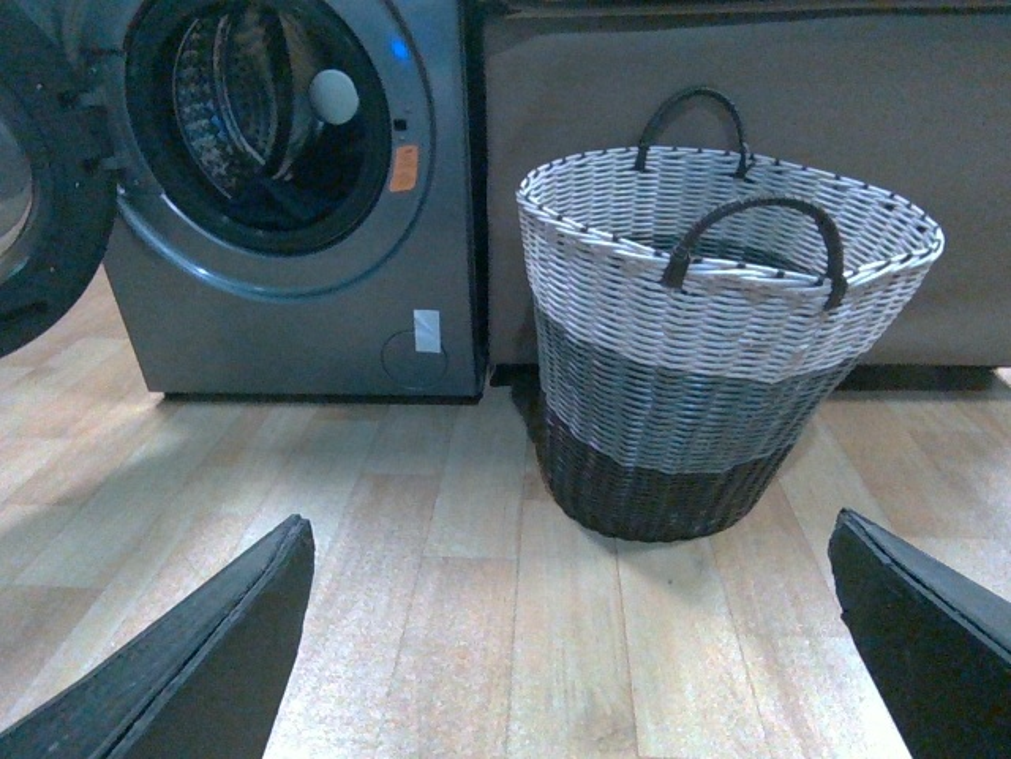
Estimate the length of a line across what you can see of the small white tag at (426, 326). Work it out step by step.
Physical size ≈ 6.5 cm
Opposite edges: (426, 310), (428, 351)
Size in pixels = sqrt((428 - 426)^2 + (351 - 310)^2) = 41 px
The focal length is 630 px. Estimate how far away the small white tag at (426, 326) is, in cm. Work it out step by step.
Distance = focal length * physical size / size in pixels = 630 * 6.5 / 41 = 99.9 cm
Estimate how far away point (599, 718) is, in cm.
60.1
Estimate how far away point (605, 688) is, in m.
0.63
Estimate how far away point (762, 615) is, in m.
0.71
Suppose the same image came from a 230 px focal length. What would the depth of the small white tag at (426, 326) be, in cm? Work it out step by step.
Distance = focal length * physical size / size in pixels = 230 * 6.5 / 41 = 36.5 cm
